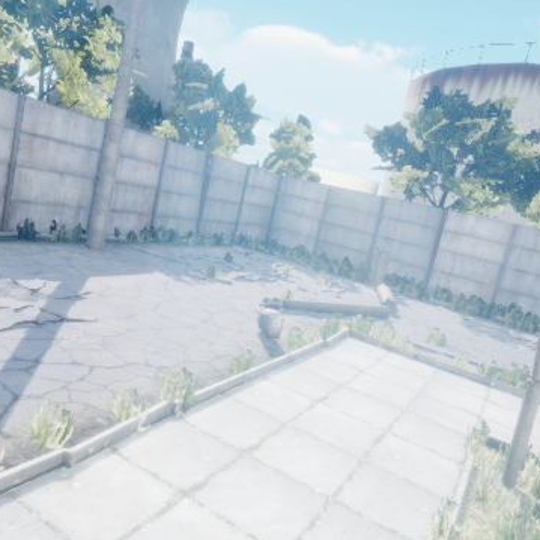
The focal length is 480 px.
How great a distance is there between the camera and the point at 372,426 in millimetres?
6464

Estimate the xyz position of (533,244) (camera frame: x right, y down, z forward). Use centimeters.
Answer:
(1107, -108, 2020)

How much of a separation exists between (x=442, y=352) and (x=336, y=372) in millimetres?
4118

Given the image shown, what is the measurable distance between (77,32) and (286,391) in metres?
17.3

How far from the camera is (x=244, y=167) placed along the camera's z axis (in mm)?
22463

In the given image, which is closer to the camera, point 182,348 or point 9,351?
point 9,351

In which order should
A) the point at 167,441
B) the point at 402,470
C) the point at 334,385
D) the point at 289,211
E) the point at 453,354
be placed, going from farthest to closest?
the point at 289,211
the point at 453,354
the point at 334,385
the point at 402,470
the point at 167,441

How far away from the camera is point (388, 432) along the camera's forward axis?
6394mm

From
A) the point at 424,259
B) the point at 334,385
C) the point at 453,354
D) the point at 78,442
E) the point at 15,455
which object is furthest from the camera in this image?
the point at 424,259

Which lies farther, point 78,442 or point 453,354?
point 453,354

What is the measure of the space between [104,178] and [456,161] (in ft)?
58.6

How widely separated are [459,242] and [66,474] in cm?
2043

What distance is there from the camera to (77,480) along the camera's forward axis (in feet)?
13.5

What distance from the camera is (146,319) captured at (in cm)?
875

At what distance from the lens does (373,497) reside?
4849mm

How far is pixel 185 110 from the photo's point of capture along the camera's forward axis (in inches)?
972

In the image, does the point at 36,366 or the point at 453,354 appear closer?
the point at 36,366

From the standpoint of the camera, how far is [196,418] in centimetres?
559

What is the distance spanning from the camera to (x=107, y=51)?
20.8 meters

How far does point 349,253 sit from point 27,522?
21.4 metres

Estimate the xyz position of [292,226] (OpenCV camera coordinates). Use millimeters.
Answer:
(1207, -2326, 25510)

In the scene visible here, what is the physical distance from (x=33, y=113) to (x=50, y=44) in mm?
8866

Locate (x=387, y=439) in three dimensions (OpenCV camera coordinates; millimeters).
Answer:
(1502, 2169, 6168)
